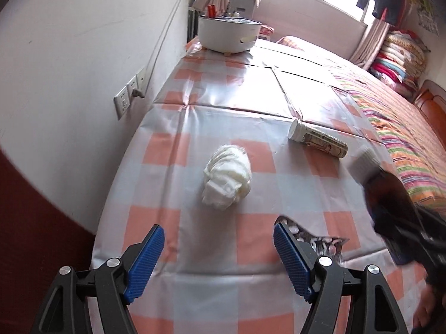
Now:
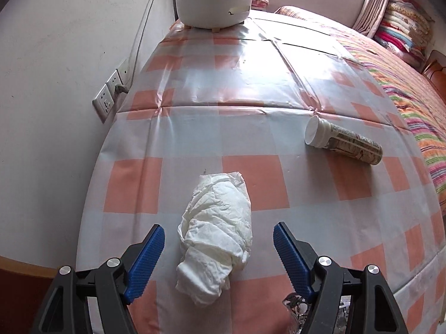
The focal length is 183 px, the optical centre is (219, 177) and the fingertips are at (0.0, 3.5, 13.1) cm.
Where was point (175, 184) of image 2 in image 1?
[199, 150]
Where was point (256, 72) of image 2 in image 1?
[257, 90]
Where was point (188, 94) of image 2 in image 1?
[208, 99]
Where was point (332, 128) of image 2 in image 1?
[306, 128]
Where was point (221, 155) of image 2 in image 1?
[231, 138]
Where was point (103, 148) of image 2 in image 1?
[141, 124]
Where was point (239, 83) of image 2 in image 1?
[244, 97]
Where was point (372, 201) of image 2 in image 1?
[339, 181]
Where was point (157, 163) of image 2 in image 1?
[187, 137]
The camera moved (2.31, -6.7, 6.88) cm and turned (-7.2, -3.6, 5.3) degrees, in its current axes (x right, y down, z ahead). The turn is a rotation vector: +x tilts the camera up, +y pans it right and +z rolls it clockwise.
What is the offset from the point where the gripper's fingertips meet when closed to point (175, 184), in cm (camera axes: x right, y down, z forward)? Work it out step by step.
Match in image 1: (199, 150)
Lens distortion: small
Without the rotation = (199, 150) rotated by (7.2, 3.6, -5.3) degrees = (207, 128)
Disparity in y = 128 - 184 = -56 px
Pixels from centre = 128 - 177 = -49 px
Depth = (focal length * move down - pixels from centre * move ahead) / disparity = (183 * (-6.7) - (-49) * 6.88) / (-56) = (-1226.1 - (-337.12)) / (-56) = -888.98 / (-56) = 15.9 cm
Right of the camera = (x - centre x) * depth / focal length = (175 - 219) * 15.9 / 183 = -3.8 cm
Down from the camera = (y - centre y) * depth / focal length = (184 - 177) * 15.9 / 183 = 0.6 cm
Offset = (right, down, depth) - fingertips = (-3.8, 0.6, 15.9) - (0.0, 3.5, 13.1) = (-3.8, -2.9, 2.8) cm
Would the fingertips close on that exact spot? no
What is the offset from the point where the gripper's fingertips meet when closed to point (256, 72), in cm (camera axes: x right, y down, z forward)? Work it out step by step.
Match in image 1: (257, 90)
Lens distortion: too large to triangulate
Estimated depth ≈ 24.4 cm
Right of the camera ≈ 5.7 cm
Down from the camera ≈ -16.3 cm
Offset = (right, down, depth) - fingertips = (5.7, -16.3, 24.4) - (0.0, 3.5, 13.1) = (5.7, -19.8, 11.3) cm
Would the fingertips close on that exact spot? no
